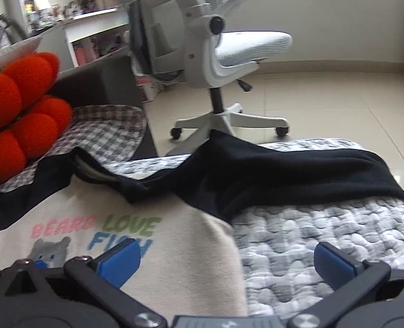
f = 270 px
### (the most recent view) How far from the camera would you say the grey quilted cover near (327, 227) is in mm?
239 millimetres.

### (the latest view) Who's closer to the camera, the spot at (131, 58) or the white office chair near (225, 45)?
The white office chair near (225, 45).

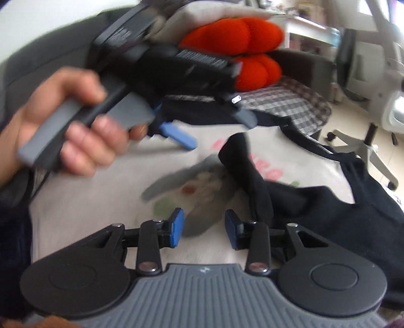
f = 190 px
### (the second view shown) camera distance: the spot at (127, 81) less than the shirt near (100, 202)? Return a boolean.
True

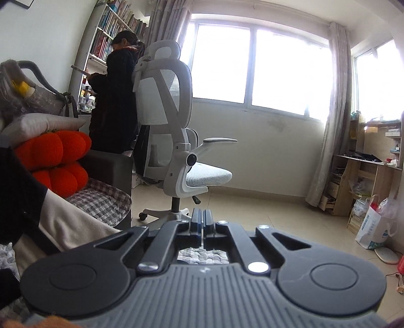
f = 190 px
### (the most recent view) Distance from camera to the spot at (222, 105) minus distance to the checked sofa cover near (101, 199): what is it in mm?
1508 millimetres.

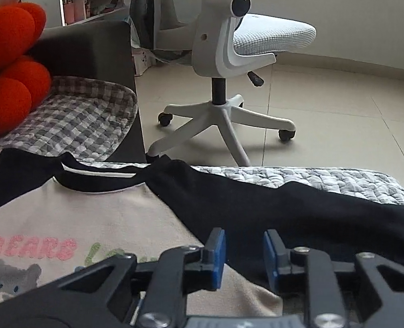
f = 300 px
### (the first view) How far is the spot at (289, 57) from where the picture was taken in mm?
1957 millimetres.

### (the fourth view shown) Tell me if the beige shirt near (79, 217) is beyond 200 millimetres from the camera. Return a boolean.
True

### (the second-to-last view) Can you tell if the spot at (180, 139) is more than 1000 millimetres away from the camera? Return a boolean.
False

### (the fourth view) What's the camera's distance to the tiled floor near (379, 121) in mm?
1284 millimetres.

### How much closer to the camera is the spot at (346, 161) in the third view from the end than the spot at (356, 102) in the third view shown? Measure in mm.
1571 millimetres.

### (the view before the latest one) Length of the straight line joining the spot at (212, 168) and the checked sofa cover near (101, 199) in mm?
678 millimetres.

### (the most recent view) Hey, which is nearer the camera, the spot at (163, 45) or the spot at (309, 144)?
The spot at (163, 45).

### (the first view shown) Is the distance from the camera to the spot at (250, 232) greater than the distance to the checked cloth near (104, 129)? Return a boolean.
False

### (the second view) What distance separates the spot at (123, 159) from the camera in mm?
273 millimetres.

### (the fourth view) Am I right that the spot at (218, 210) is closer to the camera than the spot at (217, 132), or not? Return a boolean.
True

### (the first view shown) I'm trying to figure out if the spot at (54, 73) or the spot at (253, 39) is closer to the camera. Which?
The spot at (54, 73).

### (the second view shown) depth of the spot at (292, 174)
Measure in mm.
231 millimetres.

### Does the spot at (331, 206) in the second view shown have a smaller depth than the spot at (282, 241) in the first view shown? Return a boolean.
True

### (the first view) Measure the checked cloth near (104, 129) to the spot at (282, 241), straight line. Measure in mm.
580 millimetres.

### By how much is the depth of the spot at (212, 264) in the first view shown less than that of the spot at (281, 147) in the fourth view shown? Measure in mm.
902 millimetres.

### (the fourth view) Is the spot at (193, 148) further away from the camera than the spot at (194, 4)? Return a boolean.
True

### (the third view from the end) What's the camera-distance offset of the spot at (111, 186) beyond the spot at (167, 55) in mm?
101 millimetres.

